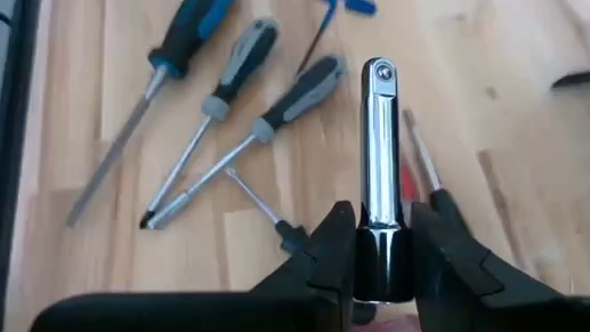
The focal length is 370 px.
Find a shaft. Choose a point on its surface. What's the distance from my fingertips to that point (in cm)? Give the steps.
Where the fingertips would meet: pixel (384, 217), depth ≈ 10.9 cm
Shaft: pixel (160, 73), depth ≈ 29.5 cm
Forward = object depth − fingertip depth = 29.5 − 10.9 = 18.6 cm
Right of the fingertips ≈ -16.2 cm
Down from the fingertips ≈ -8.3 cm
Distance = √(forward² + right² + down²) = √(18.6² + (-16.2)² + (-8.3)²) = 26.0 cm
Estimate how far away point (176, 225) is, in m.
0.271
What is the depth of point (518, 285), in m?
0.061
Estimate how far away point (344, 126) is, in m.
0.323
